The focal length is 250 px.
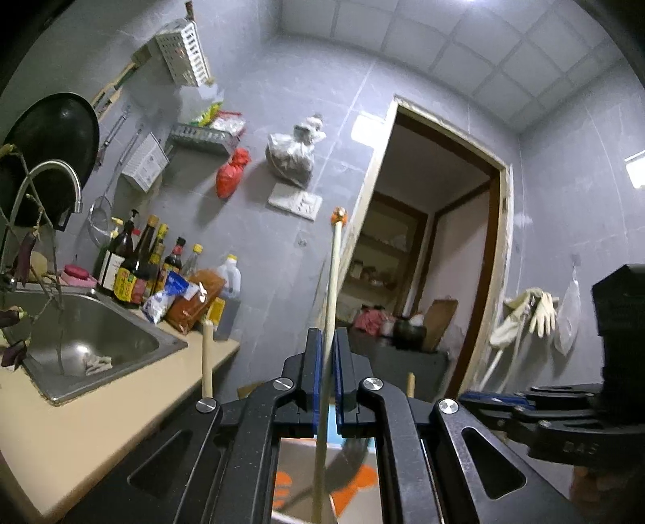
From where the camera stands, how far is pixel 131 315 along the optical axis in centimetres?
48.9

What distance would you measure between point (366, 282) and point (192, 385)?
1937 millimetres

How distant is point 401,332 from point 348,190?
925 mm

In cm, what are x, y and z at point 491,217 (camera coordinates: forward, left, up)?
(106.9, -88.2, 28.7)

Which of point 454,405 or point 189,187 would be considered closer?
point 454,405

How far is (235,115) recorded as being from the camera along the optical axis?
0.780m

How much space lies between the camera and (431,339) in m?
1.391

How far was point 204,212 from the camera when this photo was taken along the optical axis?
775 millimetres

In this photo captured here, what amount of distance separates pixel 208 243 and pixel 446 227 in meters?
1.821

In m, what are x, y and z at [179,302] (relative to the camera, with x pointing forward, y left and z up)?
(0.601, 0.398, -0.082)

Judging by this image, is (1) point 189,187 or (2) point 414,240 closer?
(1) point 189,187

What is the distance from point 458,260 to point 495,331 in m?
0.864

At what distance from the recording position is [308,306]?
793 mm

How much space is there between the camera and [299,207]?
2.675ft

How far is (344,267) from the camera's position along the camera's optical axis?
84.6 cm

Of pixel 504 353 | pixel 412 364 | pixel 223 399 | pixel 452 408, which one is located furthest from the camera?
pixel 412 364

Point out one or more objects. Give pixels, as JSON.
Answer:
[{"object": "pale chopstick", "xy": [331, 290]}]

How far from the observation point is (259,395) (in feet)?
0.235
